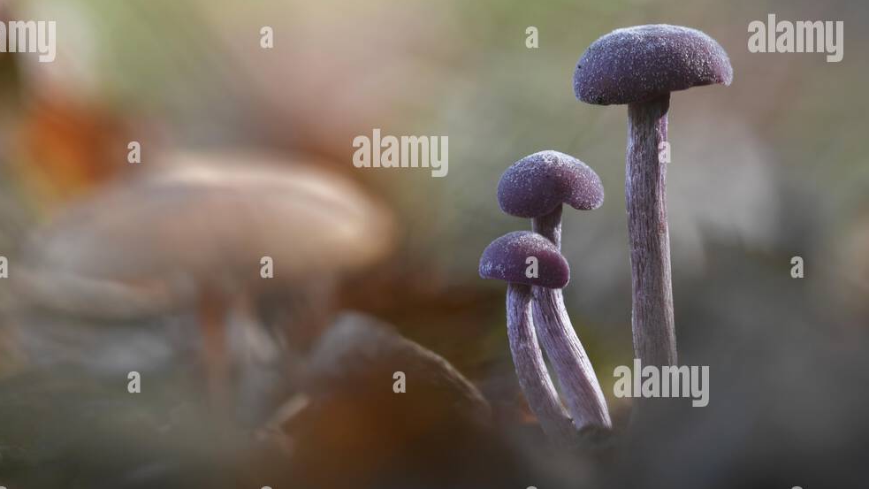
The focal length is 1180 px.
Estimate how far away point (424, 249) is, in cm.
31.2
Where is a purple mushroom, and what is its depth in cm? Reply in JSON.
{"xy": [648, 126], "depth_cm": 20.5}
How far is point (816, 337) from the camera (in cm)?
21.6
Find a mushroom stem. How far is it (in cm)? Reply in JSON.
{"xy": [650, 235], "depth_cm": 20.6}
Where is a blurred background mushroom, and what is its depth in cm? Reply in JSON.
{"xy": [200, 271], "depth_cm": 30.1}
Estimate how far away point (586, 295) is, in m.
0.254
